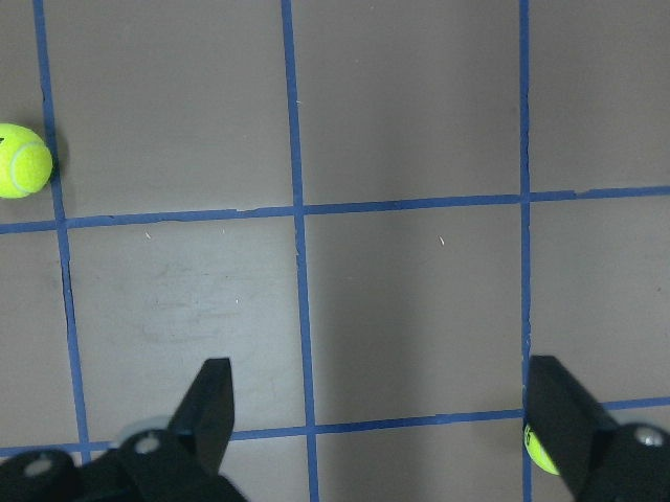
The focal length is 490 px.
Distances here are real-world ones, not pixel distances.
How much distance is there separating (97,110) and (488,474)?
56.4 cm

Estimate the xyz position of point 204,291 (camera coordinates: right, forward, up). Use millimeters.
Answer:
(-143, 506, -44)

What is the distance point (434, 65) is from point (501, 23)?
81 mm

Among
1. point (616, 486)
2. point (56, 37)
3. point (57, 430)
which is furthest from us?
point (57, 430)

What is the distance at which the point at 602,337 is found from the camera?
0.539 meters

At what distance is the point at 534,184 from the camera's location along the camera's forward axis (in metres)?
0.516

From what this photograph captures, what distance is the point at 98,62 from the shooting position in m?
0.475

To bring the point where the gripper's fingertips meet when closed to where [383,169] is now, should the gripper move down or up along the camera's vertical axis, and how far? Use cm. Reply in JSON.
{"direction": "up", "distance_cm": 12.0}

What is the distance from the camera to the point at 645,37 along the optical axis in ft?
1.667

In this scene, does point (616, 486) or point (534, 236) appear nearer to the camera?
point (616, 486)

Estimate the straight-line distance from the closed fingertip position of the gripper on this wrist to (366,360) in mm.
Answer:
374

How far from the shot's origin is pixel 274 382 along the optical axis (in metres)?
0.521

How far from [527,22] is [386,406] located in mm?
427

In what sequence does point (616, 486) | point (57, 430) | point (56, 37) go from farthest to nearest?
point (57, 430) → point (56, 37) → point (616, 486)

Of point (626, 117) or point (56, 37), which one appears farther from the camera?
point (626, 117)

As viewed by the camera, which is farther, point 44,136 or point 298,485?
point 298,485

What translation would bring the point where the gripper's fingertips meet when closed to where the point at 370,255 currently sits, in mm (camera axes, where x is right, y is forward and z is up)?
(16, 354, 32)

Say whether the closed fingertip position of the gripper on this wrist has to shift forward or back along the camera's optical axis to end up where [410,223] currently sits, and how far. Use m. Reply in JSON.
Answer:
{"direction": "forward", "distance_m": 0.353}

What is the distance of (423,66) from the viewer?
496 mm

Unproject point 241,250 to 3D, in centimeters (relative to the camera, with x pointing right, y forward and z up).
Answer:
(-10.5, 50.4, -0.2)

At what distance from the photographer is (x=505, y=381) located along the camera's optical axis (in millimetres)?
537

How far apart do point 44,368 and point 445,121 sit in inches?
19.10

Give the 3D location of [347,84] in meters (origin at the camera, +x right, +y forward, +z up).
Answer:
(0.003, 0.493, 0.166)

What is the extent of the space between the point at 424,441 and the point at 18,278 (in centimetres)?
45.7

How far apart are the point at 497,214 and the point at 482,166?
53 mm

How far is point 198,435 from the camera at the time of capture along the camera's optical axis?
11.1 centimetres

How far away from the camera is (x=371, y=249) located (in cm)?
51.2
